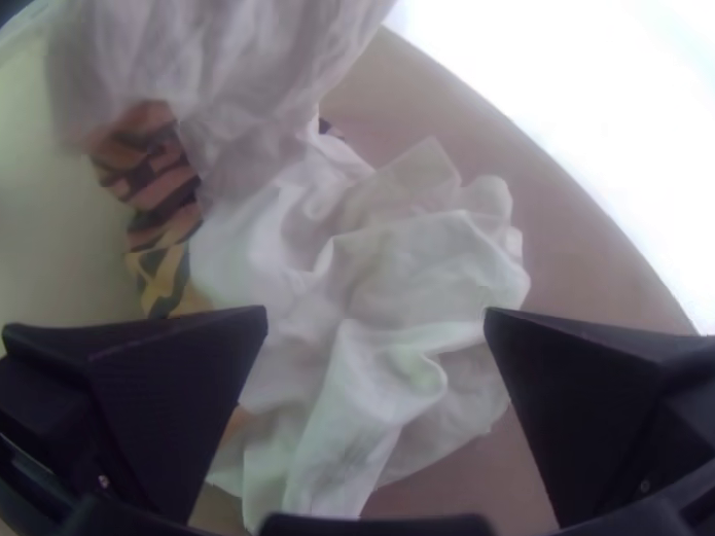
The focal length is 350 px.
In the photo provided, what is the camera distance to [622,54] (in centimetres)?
31.5

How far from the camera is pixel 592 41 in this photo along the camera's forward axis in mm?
342

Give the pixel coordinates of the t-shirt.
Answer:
(388, 288)

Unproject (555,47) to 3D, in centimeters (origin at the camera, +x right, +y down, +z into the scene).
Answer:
(29.6, -32.4, 39.3)

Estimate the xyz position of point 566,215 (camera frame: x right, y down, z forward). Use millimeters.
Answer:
(192, -44, 283)

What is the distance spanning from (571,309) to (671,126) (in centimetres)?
34.8

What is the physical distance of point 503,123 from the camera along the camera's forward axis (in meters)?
0.31

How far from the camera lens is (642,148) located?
0.37 meters

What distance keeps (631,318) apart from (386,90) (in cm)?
32.5

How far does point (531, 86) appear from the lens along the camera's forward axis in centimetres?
43.4

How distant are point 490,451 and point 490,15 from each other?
556 millimetres

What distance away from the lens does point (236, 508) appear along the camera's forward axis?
0.18 metres

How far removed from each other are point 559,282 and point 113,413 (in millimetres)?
298

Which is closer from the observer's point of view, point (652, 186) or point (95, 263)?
point (95, 263)

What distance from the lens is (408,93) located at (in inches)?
12.44

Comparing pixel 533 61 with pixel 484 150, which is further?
pixel 533 61

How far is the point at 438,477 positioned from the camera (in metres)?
0.20

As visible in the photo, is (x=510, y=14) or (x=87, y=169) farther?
(x=510, y=14)
